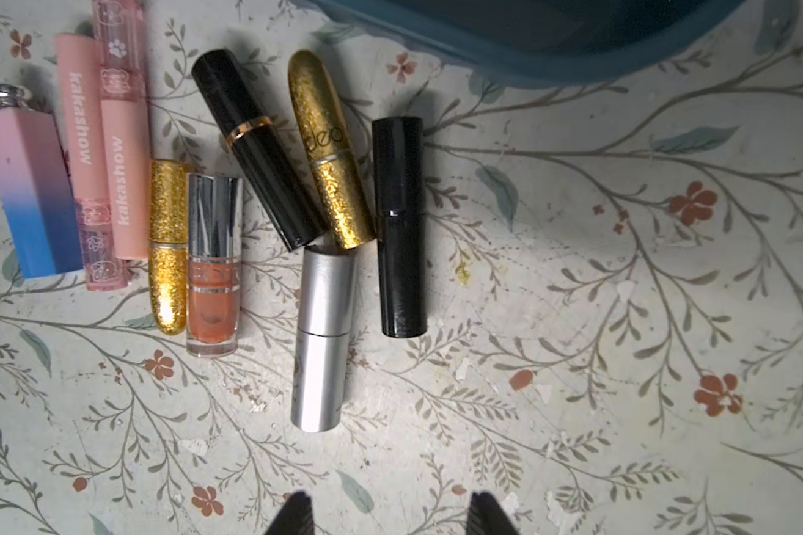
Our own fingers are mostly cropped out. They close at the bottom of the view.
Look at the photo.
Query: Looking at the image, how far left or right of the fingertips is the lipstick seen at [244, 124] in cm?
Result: 6.1 cm left
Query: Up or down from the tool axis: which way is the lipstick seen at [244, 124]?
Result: up
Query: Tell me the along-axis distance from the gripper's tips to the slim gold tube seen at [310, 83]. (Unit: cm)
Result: 11.1 cm
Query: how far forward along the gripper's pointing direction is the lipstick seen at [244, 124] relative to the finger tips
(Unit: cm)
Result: 10.8 cm
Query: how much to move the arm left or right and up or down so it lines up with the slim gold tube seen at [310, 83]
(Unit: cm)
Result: 3.4 cm left; 8.1 cm up
